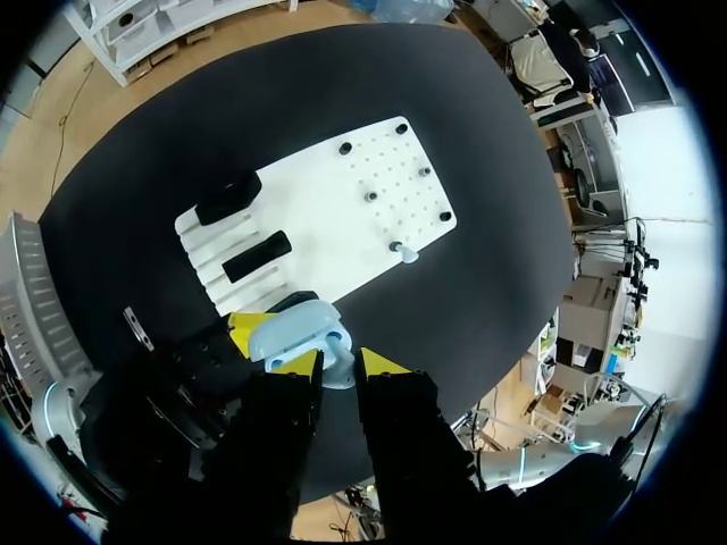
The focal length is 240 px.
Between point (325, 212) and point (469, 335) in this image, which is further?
point (469, 335)

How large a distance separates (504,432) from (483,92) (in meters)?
2.569

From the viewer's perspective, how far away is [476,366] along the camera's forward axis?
33.2cm

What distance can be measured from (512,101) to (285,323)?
58.3 cm

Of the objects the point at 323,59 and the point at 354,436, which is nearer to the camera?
the point at 323,59

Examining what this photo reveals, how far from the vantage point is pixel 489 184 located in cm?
31.2

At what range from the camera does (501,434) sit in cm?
148.4

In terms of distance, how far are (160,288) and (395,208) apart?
0.916ft

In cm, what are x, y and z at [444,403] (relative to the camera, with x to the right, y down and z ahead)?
(15.5, 22.5, 32.1)

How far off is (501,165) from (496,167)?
1.6 cm

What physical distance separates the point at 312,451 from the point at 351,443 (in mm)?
57

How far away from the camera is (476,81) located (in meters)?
0.302

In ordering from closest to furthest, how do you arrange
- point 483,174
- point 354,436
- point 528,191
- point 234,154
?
point 234,154 → point 354,436 → point 483,174 → point 528,191

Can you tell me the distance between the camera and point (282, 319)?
4.31 inches

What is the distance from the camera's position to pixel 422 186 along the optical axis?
0.270m

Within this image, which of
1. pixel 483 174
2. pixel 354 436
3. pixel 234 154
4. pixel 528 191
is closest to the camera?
pixel 234 154

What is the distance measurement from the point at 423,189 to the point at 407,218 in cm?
4.5

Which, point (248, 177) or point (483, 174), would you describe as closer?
point (248, 177)

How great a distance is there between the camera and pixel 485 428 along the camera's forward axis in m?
1.371

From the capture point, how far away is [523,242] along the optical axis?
0.343m

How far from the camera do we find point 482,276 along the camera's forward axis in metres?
0.317

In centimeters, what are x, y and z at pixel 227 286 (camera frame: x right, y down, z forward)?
(-12.1, 2.2, 21.9)

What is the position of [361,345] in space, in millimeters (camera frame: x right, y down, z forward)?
(15, 95, 271)
